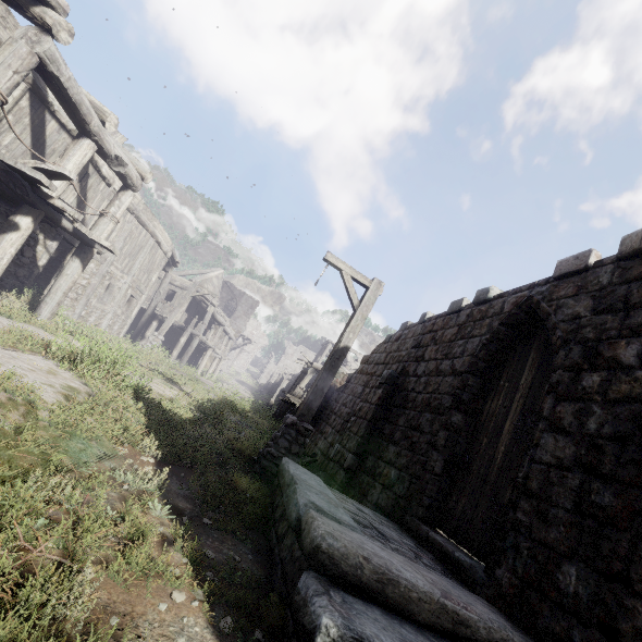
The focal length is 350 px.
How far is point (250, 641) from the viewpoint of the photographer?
7.74 feet

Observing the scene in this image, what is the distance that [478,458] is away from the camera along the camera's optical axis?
18.2ft

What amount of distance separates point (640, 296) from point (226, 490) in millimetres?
5812

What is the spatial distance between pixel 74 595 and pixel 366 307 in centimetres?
653

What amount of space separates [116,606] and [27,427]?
170cm

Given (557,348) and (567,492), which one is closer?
(567,492)

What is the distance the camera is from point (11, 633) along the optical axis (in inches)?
65.7

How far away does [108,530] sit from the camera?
252 cm

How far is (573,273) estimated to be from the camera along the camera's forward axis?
5.21m

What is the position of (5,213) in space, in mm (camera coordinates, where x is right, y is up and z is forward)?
(-8547, 2909, 9738)

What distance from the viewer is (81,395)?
15.4 ft

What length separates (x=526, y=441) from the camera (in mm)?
4808

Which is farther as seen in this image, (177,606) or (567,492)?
(567,492)

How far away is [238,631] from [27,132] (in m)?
12.0

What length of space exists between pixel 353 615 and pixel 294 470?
2.78 m

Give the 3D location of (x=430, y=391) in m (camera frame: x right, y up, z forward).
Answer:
(2.34, -1.50, 7.33)

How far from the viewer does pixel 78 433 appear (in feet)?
12.1

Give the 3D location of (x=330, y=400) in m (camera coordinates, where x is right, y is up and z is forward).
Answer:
(0.39, -3.18, 13.79)

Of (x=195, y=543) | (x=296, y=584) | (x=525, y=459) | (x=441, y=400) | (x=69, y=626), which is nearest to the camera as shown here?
(x=69, y=626)

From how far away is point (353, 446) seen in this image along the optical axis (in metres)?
8.66

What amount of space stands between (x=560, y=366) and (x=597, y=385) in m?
0.59

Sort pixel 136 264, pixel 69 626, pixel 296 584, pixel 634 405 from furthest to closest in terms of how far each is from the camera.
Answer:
pixel 136 264
pixel 634 405
pixel 296 584
pixel 69 626

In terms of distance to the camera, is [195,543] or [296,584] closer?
[296,584]
